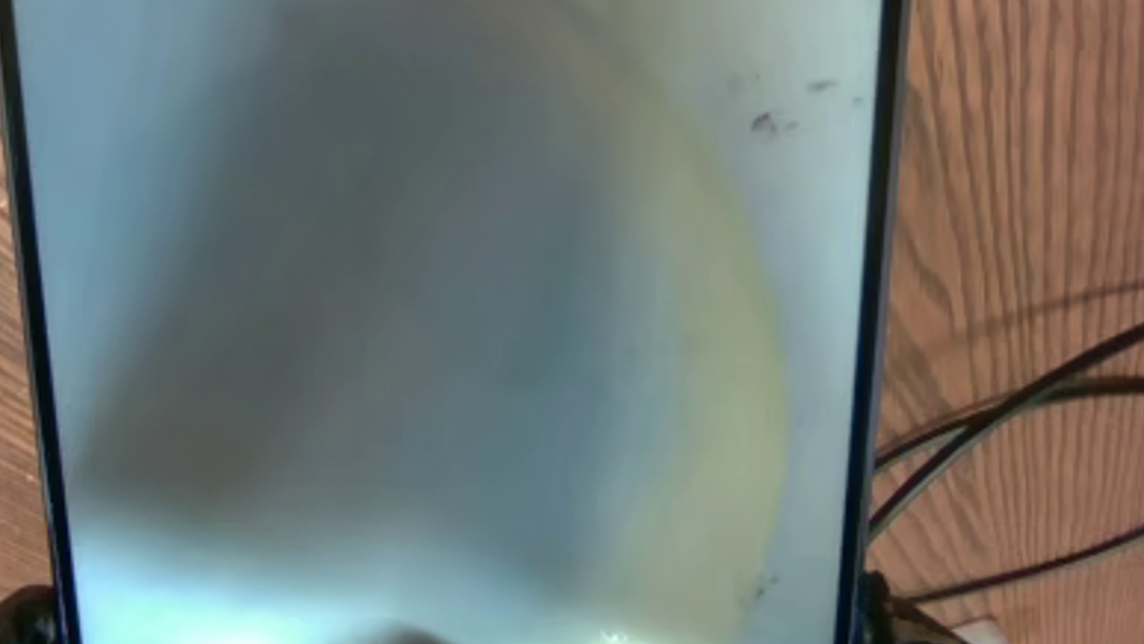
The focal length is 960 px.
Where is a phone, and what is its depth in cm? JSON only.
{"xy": [450, 28], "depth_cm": 6.8}
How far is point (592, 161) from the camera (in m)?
0.07
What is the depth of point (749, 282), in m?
0.07
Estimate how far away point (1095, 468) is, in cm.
34.9
